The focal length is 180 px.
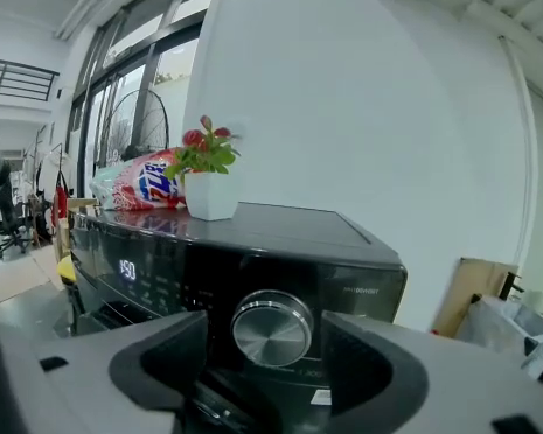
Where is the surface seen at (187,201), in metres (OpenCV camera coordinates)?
(-0.129, -0.025, 0.255)

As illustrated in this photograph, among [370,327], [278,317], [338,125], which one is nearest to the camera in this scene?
[370,327]

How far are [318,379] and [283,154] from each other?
2.957 feet

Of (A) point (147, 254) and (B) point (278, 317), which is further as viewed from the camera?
(A) point (147, 254)

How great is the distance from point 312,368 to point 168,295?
0.157m

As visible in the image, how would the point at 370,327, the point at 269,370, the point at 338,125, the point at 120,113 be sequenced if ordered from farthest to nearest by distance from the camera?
the point at 120,113
the point at 338,125
the point at 269,370
the point at 370,327

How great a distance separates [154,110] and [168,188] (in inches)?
70.40

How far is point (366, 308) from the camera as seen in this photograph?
0.402ft

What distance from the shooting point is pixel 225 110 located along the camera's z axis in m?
0.932

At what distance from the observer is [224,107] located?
3.059ft

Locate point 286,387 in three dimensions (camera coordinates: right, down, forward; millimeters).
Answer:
(18, 173, 135)

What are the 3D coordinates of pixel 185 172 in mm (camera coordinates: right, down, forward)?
(-132, -70, 250)

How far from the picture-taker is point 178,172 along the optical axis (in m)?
0.261

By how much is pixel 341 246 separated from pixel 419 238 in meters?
0.921

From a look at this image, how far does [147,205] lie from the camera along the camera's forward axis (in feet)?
1.011

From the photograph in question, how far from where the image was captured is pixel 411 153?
732 mm

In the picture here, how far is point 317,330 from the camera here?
13.0cm

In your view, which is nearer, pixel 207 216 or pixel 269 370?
pixel 269 370

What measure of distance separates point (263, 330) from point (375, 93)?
1.087m

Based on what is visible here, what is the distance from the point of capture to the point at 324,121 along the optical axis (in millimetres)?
823

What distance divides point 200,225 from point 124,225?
0.094 metres

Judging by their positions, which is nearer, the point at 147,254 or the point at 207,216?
the point at 147,254

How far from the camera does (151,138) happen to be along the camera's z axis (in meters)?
1.463
